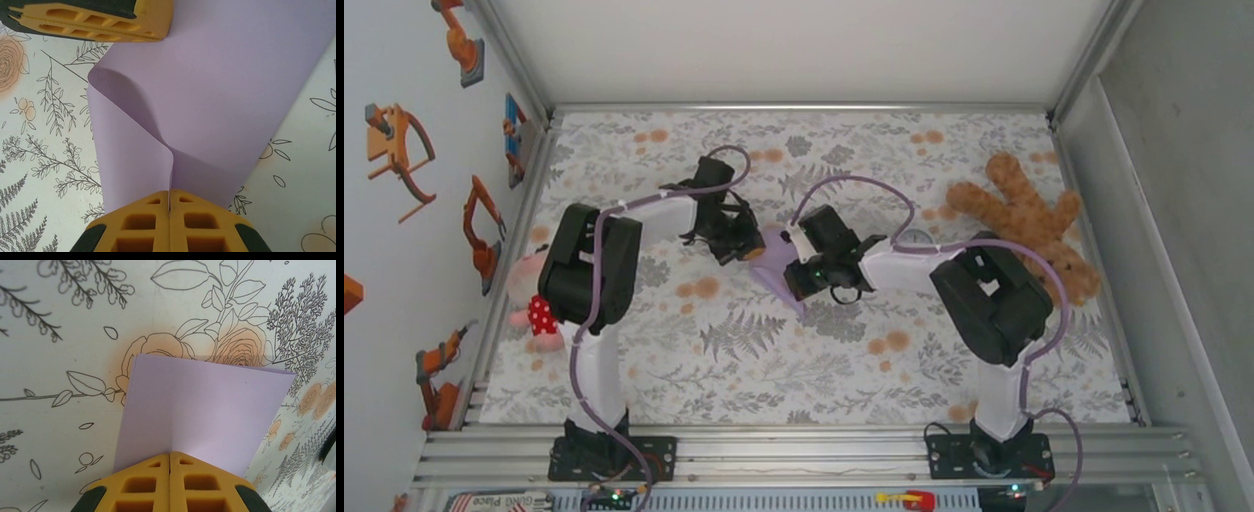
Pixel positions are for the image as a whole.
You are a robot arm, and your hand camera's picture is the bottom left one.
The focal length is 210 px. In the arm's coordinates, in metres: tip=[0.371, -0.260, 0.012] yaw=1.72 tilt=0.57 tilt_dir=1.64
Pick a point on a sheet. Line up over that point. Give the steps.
Sheet: pixel (205, 410)
Going straight down, the gripper lands at: (167, 460)
Offset right in the picture ≈ 0.018 m
Offset up in the picture ≈ 0.023 m
Picture right, in the arm's axes = (cos(yaw), sin(yaw)) = (cos(1.72), sin(1.72)) = (-0.149, 0.989)
Picture up, in the arm's axes = (-sin(yaw), cos(yaw)) = (-0.989, -0.149)
Move = offset right · picture right + offset up · picture up = 0.018 · (-0.149, 0.989) + 0.023 · (-0.989, -0.149) = (-0.025, 0.014) m
Target = tip + move = (0.371, -0.260) + (-0.025, 0.014) = (0.346, -0.246) m
Distance to move = √((-0.025)² + 0.014²) = 0.029 m
Lined up before moving (within 0.02 m)? 0.029 ≥ 0.02, so no
